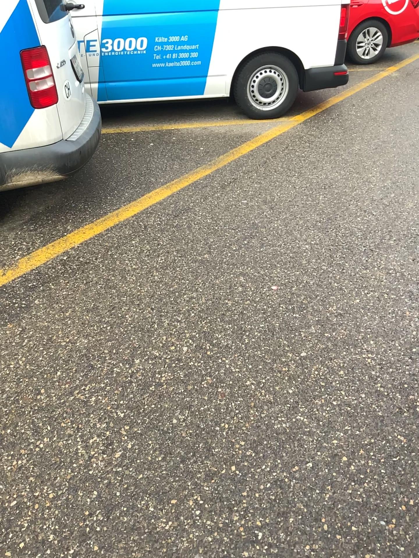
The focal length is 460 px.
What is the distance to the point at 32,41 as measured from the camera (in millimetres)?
2438

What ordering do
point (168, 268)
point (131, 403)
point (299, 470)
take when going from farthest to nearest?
point (168, 268) → point (131, 403) → point (299, 470)

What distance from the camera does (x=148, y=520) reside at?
1443mm

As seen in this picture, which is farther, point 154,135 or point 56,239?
point 154,135

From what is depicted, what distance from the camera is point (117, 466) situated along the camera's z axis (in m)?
1.60

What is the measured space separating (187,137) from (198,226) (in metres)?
1.83

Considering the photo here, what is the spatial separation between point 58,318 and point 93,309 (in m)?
0.17

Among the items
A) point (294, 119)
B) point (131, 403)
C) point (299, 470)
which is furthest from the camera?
point (294, 119)

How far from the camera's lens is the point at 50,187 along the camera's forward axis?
3.59 metres

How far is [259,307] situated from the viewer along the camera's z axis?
2338 mm

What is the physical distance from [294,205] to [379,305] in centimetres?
121

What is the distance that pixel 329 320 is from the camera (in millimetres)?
2234

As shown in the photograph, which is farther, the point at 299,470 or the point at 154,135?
the point at 154,135

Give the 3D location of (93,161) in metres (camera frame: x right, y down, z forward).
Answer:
(-1.00, -0.97, 4.02)

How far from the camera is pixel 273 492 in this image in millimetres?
1510

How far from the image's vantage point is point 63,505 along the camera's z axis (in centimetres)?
150

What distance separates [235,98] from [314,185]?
1831 millimetres

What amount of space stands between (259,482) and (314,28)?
4.56 meters

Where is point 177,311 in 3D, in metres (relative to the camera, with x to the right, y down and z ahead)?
(-0.16, 0.19, 2.31)

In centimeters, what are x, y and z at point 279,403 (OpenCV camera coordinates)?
(28, 51, 182)

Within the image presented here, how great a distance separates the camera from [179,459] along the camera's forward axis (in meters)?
1.62

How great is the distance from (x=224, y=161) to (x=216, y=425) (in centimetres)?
275

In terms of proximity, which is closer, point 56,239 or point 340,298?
point 340,298
